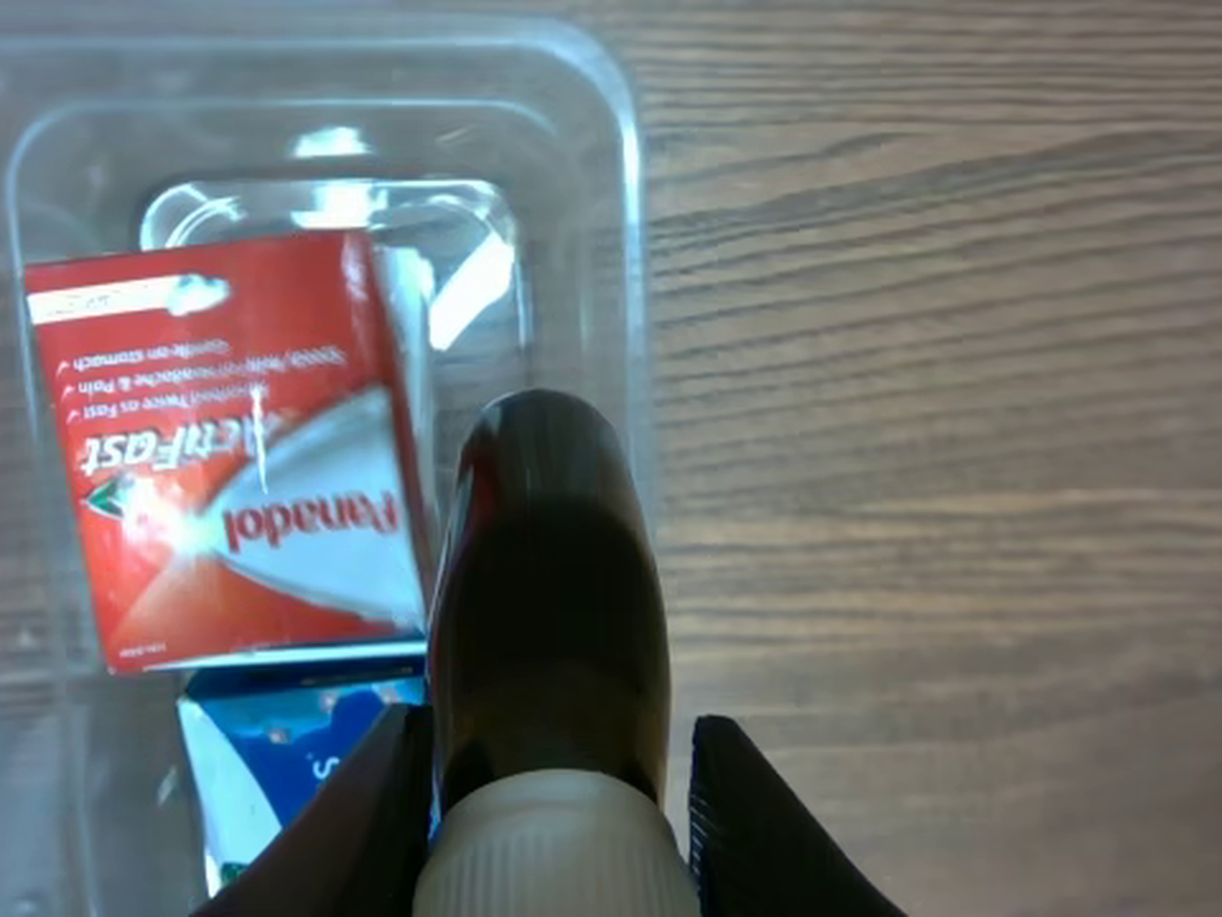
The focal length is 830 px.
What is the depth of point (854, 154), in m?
0.261
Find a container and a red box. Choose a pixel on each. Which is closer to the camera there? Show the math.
Container: pixel (72, 110), depth ≈ 22.9 cm
Red box: pixel (217, 347), depth ≈ 17.3 cm
Compare the depths: 17.3 < 22.9
Closer to the camera: red box
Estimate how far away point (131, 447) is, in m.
0.174
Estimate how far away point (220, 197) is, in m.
0.236
